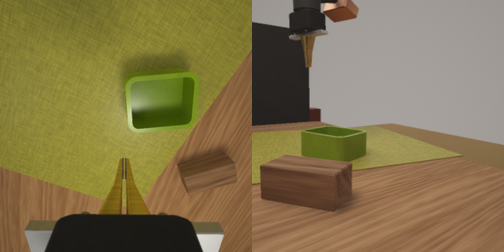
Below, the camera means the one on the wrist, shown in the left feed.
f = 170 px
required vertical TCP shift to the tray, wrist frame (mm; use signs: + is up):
+6
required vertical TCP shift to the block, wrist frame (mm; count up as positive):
-123
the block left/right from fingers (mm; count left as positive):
-153
